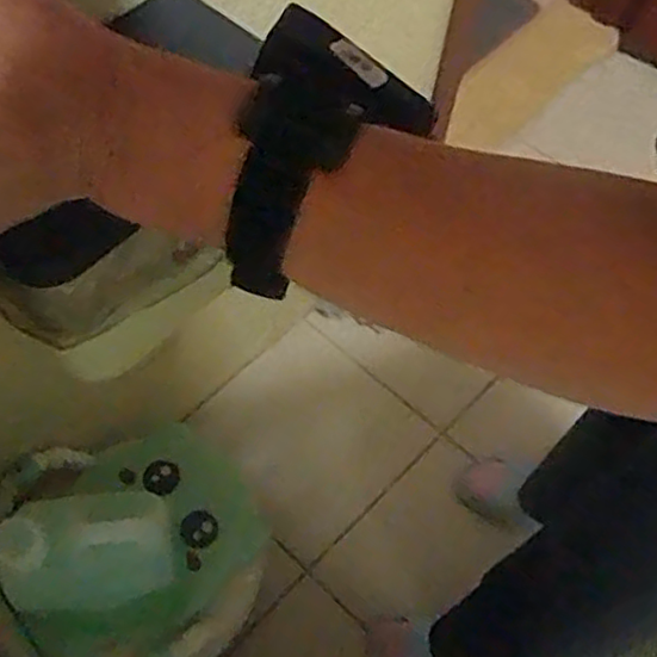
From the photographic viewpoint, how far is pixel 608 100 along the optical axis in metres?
1.640

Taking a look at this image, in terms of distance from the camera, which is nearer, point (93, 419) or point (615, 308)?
point (615, 308)

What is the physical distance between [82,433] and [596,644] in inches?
23.47

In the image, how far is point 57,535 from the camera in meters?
0.611

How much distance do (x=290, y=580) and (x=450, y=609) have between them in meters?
0.218

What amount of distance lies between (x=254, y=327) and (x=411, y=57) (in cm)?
47.7

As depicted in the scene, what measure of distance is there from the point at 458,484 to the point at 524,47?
108.7 cm

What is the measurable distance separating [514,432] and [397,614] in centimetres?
33.8

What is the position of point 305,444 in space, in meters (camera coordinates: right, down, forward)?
(-0.036, 0.183, 1.140)

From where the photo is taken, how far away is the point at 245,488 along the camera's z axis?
107.7 centimetres

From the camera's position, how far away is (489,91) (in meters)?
1.729

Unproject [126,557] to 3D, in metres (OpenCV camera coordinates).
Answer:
(-0.180, 0.206, 0.631)

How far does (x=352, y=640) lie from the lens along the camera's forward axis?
95.5 centimetres

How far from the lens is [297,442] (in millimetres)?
1138

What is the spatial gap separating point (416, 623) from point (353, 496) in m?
0.205

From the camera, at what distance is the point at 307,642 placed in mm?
954

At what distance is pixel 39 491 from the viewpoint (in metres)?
0.833

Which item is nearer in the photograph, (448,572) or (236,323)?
(448,572)

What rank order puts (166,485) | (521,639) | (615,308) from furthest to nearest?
1. (166,485)
2. (521,639)
3. (615,308)

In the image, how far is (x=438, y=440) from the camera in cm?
114.6

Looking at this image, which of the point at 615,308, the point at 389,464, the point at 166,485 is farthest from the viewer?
the point at 389,464

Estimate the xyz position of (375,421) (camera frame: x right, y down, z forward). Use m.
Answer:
(0.072, 0.149, 1.169)

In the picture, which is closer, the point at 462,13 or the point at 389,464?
the point at 462,13
